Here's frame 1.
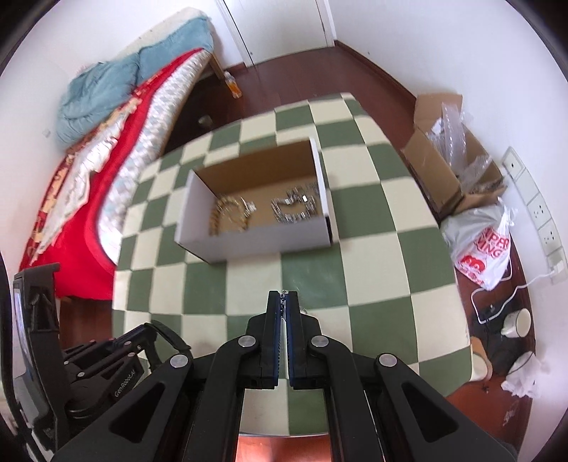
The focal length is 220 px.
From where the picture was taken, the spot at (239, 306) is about 0.261 metres away.
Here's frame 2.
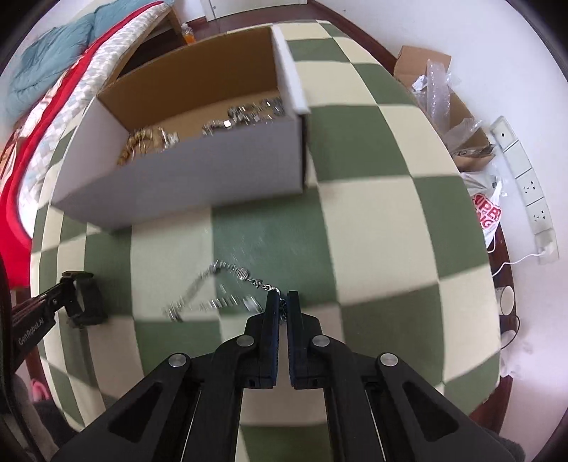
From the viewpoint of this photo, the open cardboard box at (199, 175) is 0.106 metres away.
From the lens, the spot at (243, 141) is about 0.087 metres away.
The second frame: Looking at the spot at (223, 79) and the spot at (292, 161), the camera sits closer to the spot at (292, 161).
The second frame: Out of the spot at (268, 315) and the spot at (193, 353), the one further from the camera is the spot at (193, 353).
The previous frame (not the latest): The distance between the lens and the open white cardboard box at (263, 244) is 0.249 metres.
